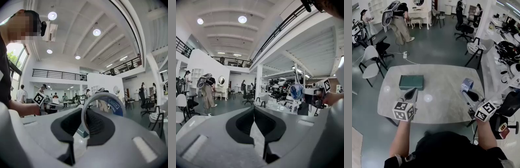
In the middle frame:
whats closer to the camera pixel x=236, y=92 or pixel x=220, y=88

pixel x=220, y=88

Work out how far pixel x=236, y=92 is from pixel x=233, y=50. Round it.

6.5 m

How far is it from pixel x=216, y=87 over to pixel x=283, y=53? Round it.

4.1 m

Can you tell how far pixel x=227, y=96 is from the camera? Round it.

3.0 m

